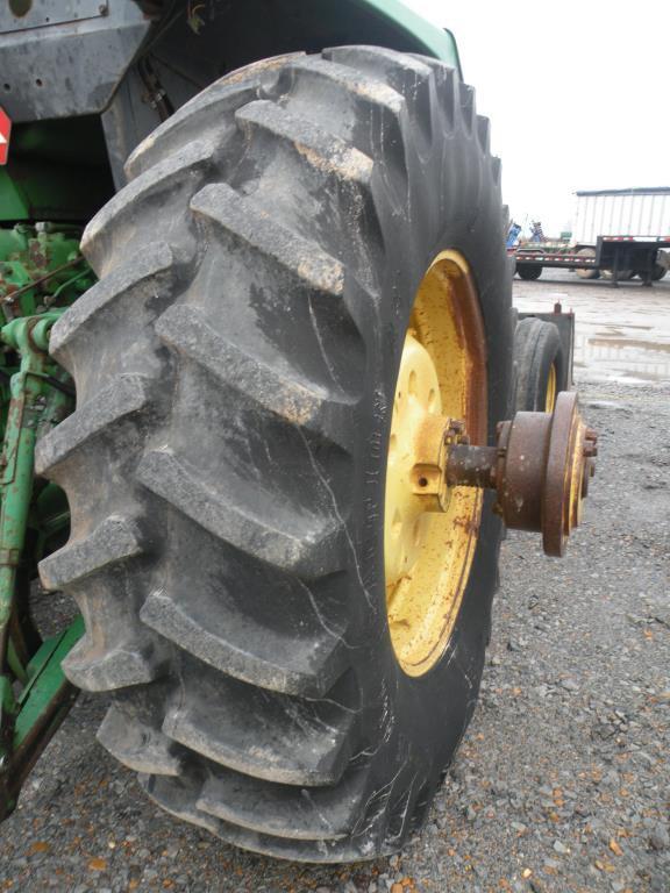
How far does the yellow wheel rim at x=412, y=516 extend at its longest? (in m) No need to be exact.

1.0 m

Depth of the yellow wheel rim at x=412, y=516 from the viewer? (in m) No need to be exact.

2.6 m

